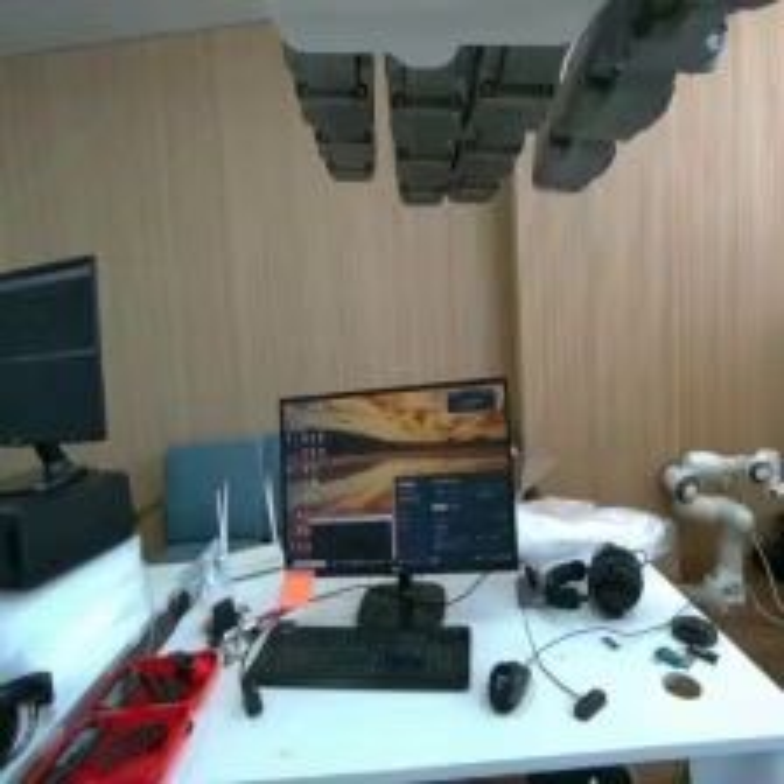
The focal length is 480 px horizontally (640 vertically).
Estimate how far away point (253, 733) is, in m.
0.829
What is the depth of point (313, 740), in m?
0.801
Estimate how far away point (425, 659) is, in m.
0.936
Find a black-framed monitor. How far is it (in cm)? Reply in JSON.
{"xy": [404, 484], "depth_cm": 110.7}
